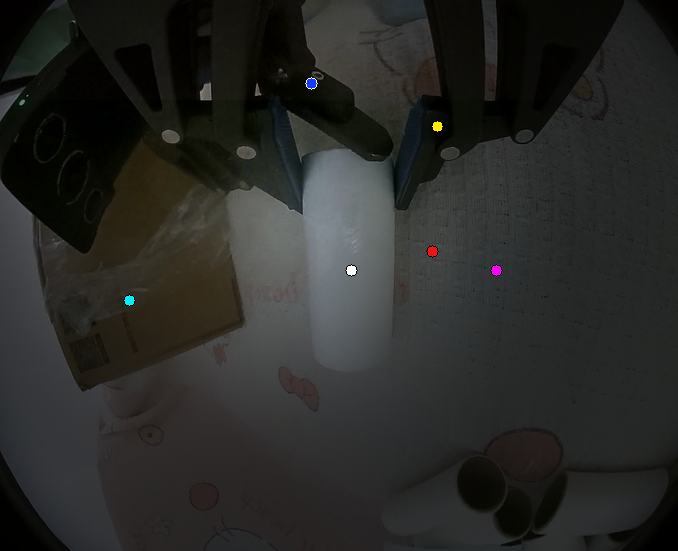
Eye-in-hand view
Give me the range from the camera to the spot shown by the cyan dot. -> The depth is 164mm.
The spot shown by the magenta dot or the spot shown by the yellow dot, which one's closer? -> Going with the spot shown by the yellow dot.
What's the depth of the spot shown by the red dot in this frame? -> Depth: 123mm.
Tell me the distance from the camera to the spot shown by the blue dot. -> Roughly 67mm from the viewpoint.
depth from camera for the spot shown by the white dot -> The depth is 110mm.
